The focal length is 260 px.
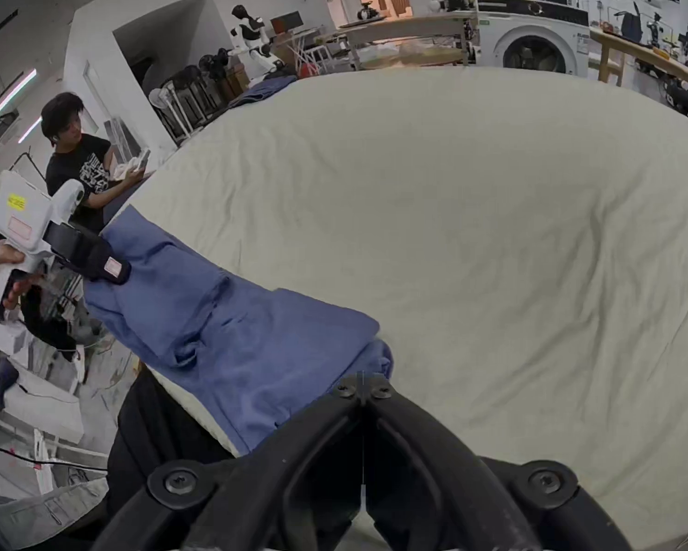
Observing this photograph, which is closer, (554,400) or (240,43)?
(554,400)

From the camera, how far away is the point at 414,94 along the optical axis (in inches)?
22.27

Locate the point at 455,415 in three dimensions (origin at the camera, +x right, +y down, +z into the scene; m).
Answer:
(0.094, 0.124, 0.196)

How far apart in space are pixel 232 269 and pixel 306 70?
4.753 metres

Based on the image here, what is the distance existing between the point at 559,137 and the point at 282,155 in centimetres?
57.3

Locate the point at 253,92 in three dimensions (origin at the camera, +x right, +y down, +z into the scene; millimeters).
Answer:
(-417, -795, 936)

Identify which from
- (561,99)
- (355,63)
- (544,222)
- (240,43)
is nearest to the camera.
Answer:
(544,222)

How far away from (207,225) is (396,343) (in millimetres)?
406

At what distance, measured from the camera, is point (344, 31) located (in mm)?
1108

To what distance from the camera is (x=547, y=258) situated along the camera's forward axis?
238mm

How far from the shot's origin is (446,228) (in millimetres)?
304

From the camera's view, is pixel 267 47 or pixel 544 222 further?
pixel 267 47

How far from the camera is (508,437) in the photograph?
0.553 feet

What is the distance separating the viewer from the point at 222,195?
0.503 meters

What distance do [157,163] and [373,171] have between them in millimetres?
3984

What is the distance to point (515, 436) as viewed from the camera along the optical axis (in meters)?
0.166

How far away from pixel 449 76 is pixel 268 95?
71.8cm

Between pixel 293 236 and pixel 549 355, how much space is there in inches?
13.66

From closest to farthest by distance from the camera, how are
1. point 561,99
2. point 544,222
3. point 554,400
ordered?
point 554,400 < point 544,222 < point 561,99

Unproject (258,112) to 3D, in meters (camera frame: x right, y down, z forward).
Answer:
(-0.319, -0.581, 0.803)

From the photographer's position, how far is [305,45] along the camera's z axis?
3.487m

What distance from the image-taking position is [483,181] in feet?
1.074

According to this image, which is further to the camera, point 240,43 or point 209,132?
point 240,43
